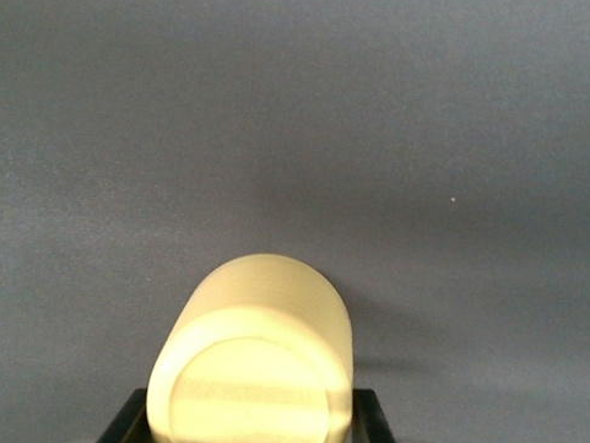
Quick one: depth of the point at (288, 324) in cm?
Answer:
12.7 cm.
Measure the point at (478, 0) to the point at (153, 428), straight line. (Unit: cm)
Answer:
21.0 cm.
Is the separation between the point at (466, 178) and the camera under 10 cm? (Y/N)
Answer:
N.
the point at (153, 428) or the point at (400, 313) nearer to camera
Answer:
The point at (153, 428).
